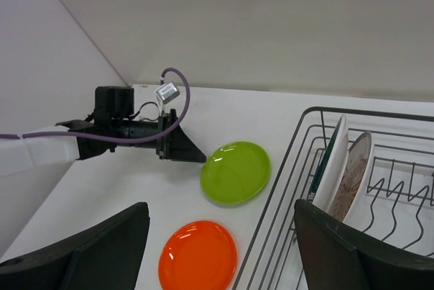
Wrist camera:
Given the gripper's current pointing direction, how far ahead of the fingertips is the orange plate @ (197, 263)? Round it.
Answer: Looking down the gripper's axis, the fingertips are behind the orange plate @ (197, 263) by 12 centimetres.
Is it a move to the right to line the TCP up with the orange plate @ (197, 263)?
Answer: no
